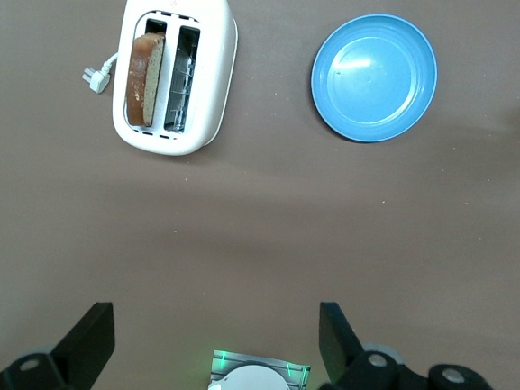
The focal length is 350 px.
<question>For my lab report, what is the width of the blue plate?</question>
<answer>19.9 cm</answer>
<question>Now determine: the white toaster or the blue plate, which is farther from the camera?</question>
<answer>the blue plate</answer>
